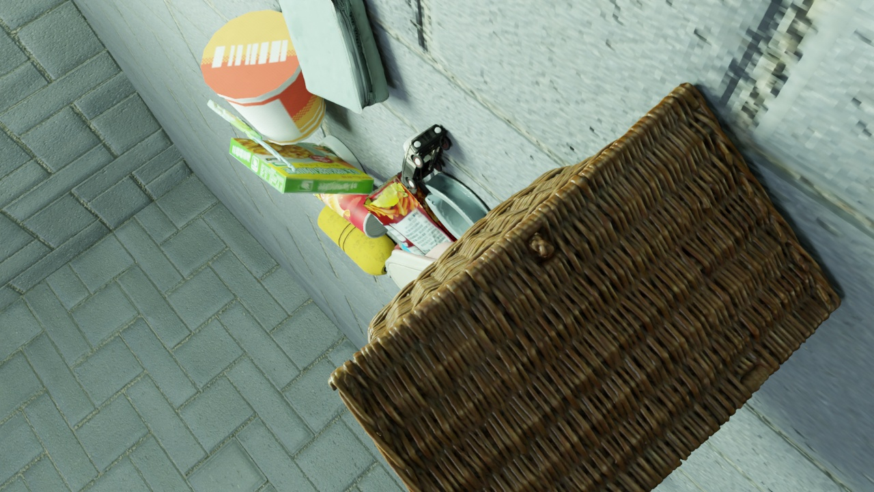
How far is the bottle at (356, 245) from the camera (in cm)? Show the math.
Edge pixels: (317, 220), (390, 256)
True span ≈ 13.8 cm
Span in the image = √((390 − 317)² + (256 − 220)²) = 81 px
Focal length ≈ 630 px
Distance from the camera = focal length × true span / span in the image = 630 × 13.8 / 81 = 107.3 cm
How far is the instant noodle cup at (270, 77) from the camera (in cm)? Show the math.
Edge pixels: (232, 19), (291, 143)
True span ≈ 16.9 cm
Span in the image = √((291 − 232)² + (143 − 19)²) = 137 px
Distance from the camera = focal length × true span / span in the image = 630 × 16.9 / 137 = 77.7 cm
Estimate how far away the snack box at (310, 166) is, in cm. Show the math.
Edge pixels: (230, 140), (372, 190)
True span ≈ 20.2 cm
Span in the image = √((372 − 230)² + (190 − 140)²) = 151 px
Distance from the camera = focal length × true span / span in the image = 630 × 20.2 / 151 = 84.3 cm
